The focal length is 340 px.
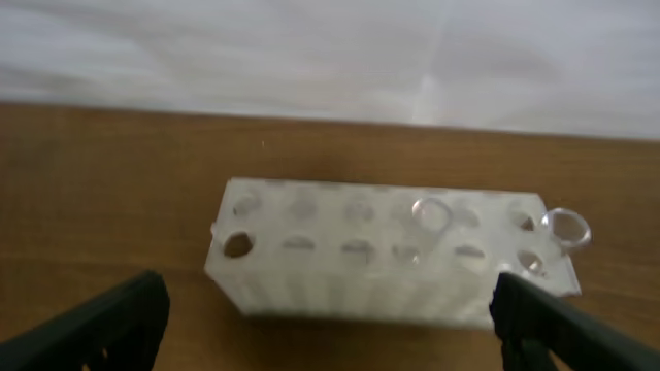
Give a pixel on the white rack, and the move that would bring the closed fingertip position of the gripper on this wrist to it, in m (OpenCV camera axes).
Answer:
(340, 280), offset (0.005, 0.022, 0.089)

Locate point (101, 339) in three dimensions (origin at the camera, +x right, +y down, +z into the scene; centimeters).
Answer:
(-5.0, 3.3, 7.3)

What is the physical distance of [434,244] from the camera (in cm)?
17.7

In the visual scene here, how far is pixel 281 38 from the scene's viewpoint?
281mm

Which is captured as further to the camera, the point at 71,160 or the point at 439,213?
the point at 71,160

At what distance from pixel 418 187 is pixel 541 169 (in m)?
0.124

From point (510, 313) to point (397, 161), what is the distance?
0.243m

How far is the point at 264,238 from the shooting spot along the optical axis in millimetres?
178

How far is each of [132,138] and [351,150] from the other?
8.68 inches

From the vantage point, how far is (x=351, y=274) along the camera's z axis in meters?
0.177

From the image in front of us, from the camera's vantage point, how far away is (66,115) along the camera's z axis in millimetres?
356

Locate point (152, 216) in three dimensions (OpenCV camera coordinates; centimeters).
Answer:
(-15.3, 2.4, 28.7)

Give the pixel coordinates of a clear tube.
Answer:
(566, 229)

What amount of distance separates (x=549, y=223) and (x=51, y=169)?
1.338ft

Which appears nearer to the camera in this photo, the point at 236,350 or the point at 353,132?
the point at 236,350

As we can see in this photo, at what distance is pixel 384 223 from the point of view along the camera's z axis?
0.182m

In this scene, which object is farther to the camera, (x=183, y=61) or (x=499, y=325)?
(x=183, y=61)

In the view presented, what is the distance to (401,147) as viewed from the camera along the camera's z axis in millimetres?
328

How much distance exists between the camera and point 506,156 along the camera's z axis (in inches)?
12.82
